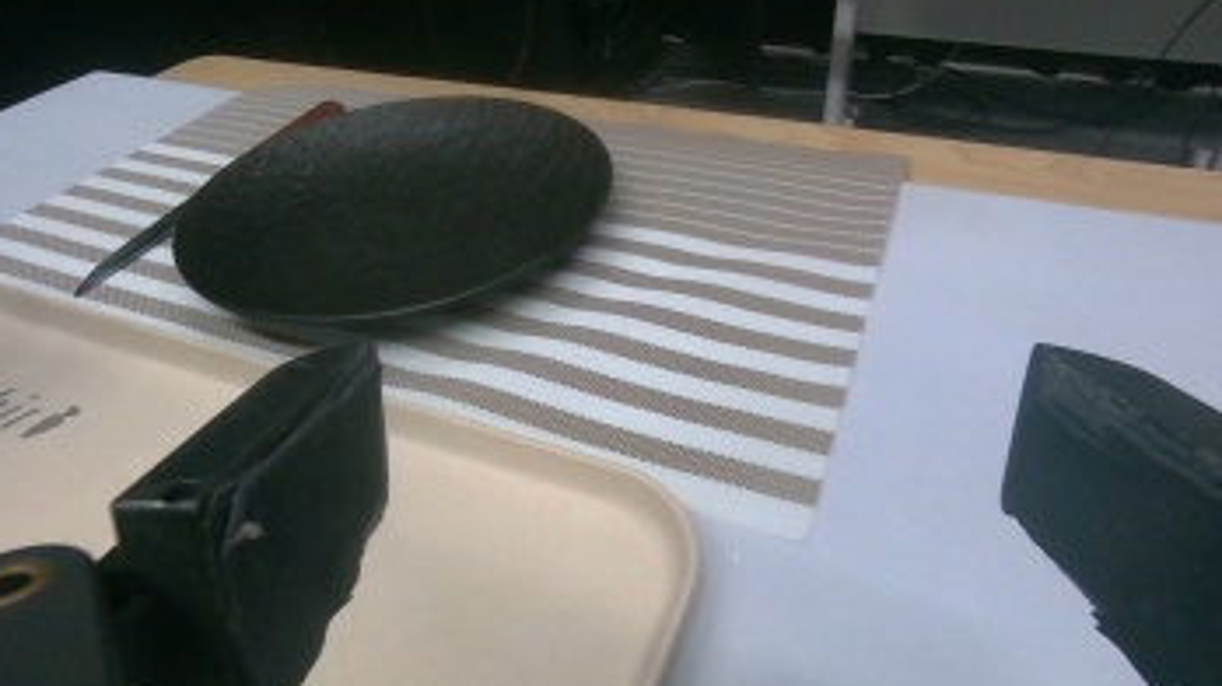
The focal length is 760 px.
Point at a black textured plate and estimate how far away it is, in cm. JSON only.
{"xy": [414, 201], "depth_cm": 38.9}
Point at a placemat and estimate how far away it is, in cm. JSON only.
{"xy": [663, 358], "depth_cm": 29.9}
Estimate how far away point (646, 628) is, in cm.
21.2
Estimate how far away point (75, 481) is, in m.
0.27
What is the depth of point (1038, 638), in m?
0.20
